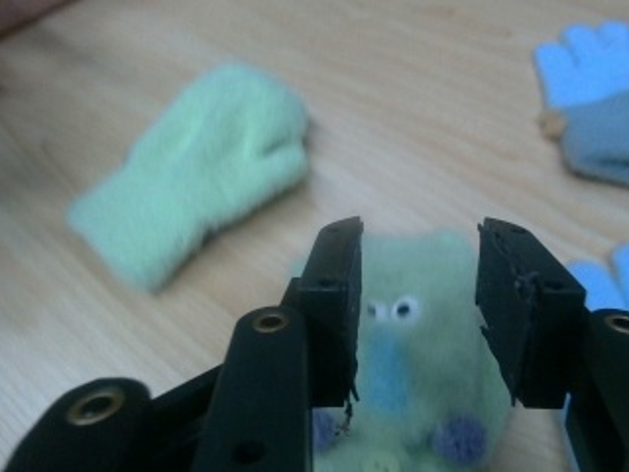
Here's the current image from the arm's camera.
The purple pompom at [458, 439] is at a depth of 11.1cm.
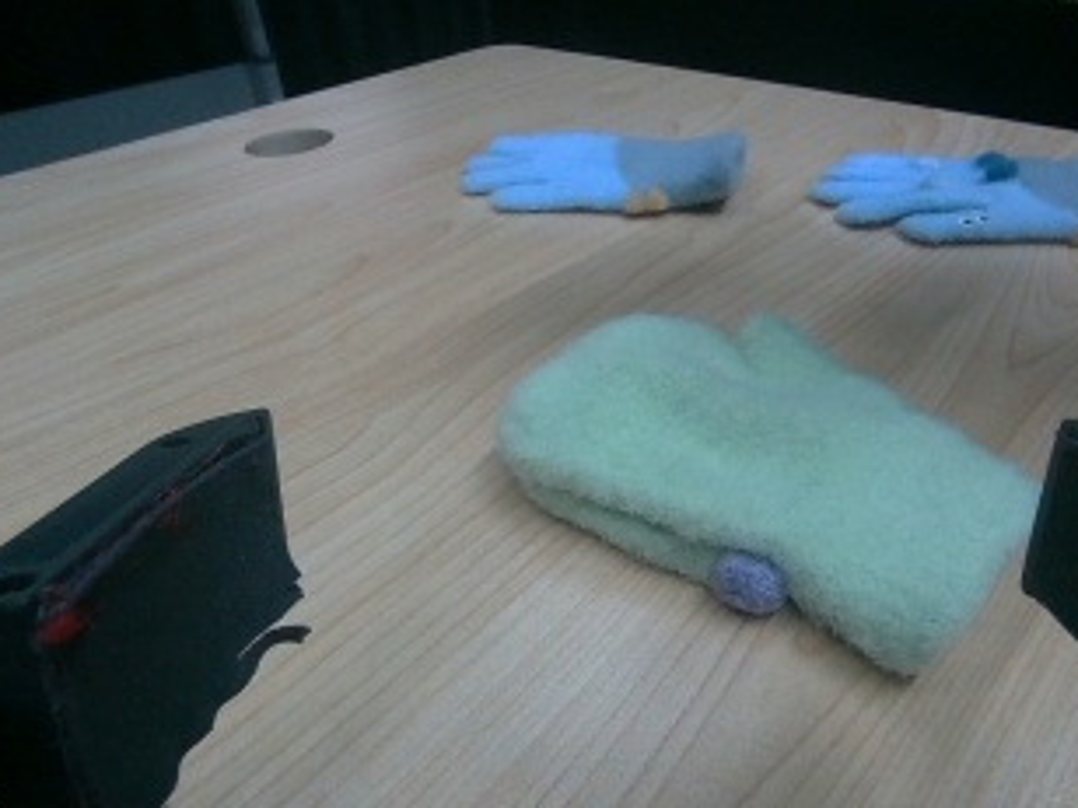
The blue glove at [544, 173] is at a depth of 34.7cm.
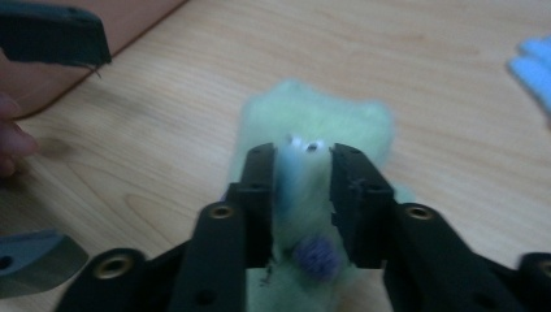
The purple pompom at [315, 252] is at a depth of 8.6cm.
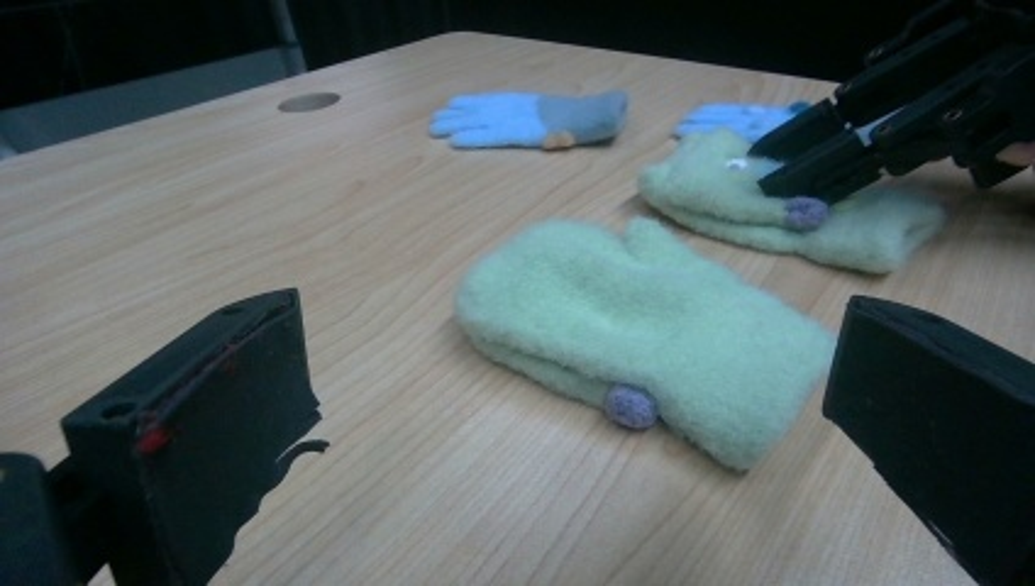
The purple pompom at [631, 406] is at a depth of 15.1cm.
